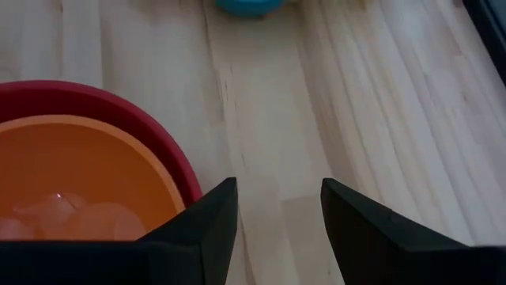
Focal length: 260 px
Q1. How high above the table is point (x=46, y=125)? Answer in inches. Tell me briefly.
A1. It's 3.8 inches up.

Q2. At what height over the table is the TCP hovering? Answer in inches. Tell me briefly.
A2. The tips are 7.3 inches up.

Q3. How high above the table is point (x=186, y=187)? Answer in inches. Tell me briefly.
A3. Its height is 4.1 inches.

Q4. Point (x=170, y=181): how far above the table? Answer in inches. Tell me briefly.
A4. Its height is 3.9 inches.

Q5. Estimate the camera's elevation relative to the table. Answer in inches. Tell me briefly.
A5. The camera is at 11.5 inches.

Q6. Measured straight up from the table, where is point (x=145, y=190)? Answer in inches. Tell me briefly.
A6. It's 2.9 inches up.

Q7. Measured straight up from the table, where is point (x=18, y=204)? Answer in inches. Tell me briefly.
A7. It's 2.3 inches up.

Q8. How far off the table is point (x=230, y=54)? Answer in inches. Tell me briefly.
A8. It's 0.0 inches up.

